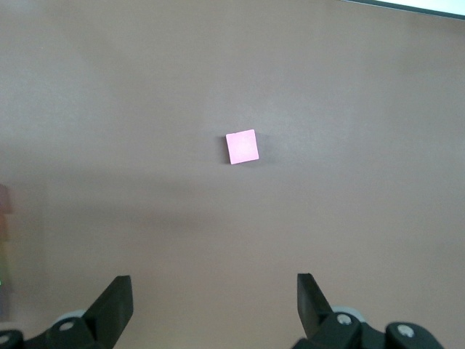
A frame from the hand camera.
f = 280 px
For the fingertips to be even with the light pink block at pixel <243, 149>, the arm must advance 43.7 centimeters.
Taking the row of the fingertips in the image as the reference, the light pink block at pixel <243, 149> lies above it.
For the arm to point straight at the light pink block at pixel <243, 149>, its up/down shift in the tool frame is 6.5 centimeters up.
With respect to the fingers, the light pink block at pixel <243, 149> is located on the right.
